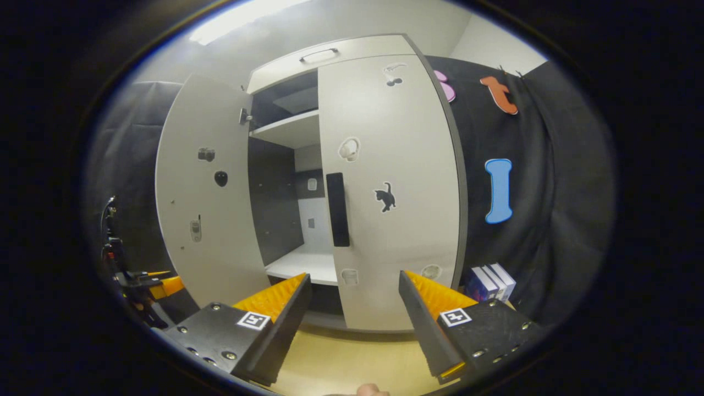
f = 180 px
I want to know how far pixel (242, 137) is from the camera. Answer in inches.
Estimated at 14.6 in.

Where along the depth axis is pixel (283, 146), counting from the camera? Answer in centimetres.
55.9 cm from the camera.

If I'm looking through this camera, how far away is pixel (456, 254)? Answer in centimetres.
Close to 25.9 cm.

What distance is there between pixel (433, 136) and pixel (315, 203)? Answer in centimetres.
They're about 47.2 cm apart.

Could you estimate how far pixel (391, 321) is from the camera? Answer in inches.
Depth: 11.9 in.

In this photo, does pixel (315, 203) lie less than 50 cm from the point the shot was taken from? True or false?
False.

